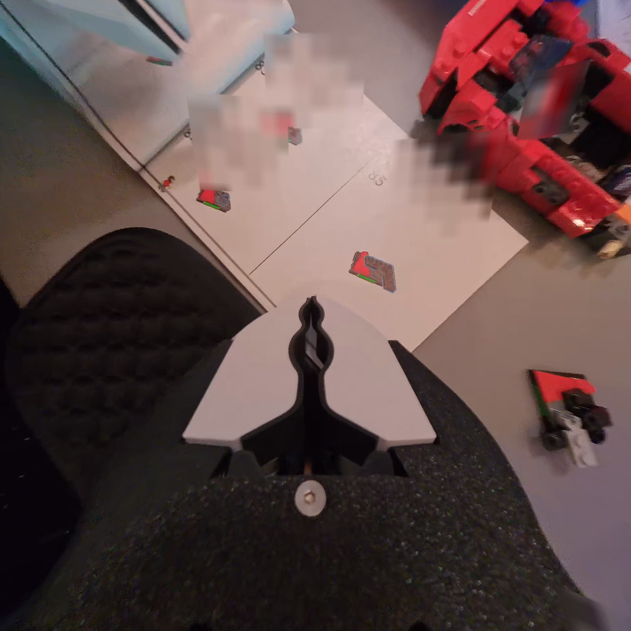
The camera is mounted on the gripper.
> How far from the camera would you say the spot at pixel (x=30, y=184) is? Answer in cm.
That's 16.5 centimeters.
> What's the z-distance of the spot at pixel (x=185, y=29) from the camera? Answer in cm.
Depth: 11.6 centimeters.
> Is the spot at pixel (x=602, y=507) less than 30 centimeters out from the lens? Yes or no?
Yes
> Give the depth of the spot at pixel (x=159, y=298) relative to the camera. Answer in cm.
13.5 centimeters, roughly.
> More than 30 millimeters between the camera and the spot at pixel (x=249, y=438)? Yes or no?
Yes
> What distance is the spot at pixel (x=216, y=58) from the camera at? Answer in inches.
I'd estimate 6.3 inches.
